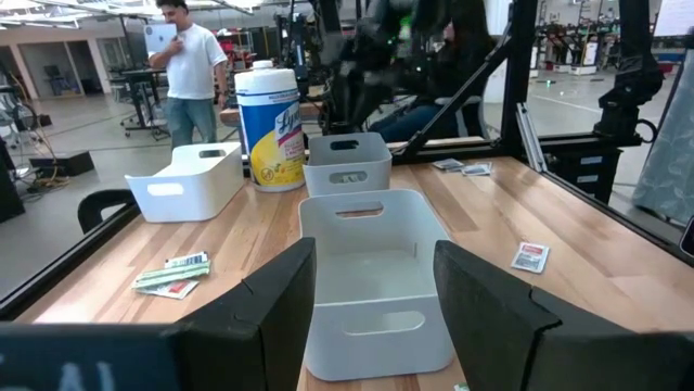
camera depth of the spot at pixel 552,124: 2961 mm.
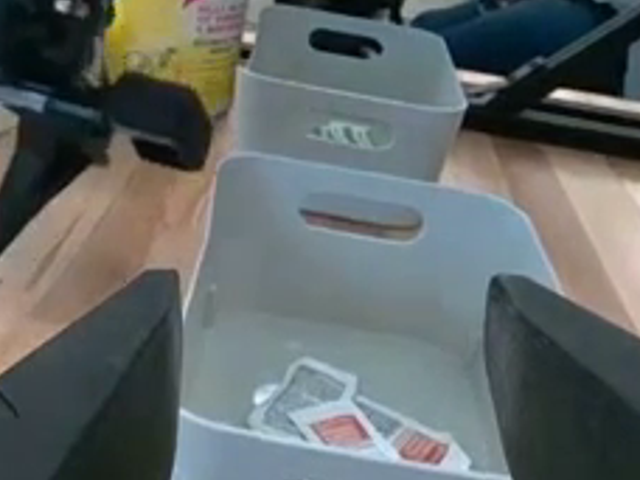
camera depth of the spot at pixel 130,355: 81 mm.
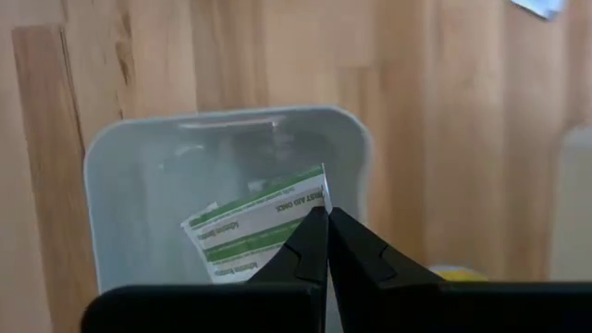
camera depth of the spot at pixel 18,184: 233 mm.
